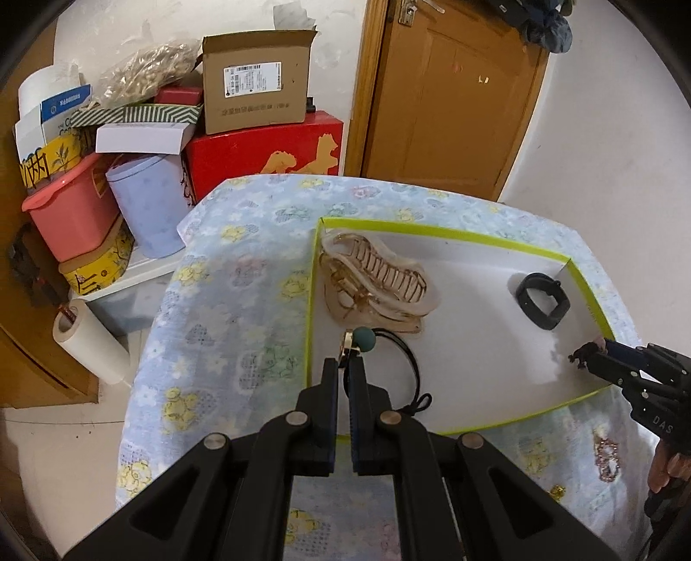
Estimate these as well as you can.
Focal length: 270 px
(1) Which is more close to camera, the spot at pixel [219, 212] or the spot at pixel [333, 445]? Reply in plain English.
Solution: The spot at pixel [333, 445] is closest.
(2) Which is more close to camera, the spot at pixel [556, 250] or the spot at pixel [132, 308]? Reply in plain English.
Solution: The spot at pixel [556, 250] is closest.
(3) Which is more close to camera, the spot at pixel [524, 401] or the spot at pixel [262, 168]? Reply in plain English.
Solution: The spot at pixel [524, 401] is closest.
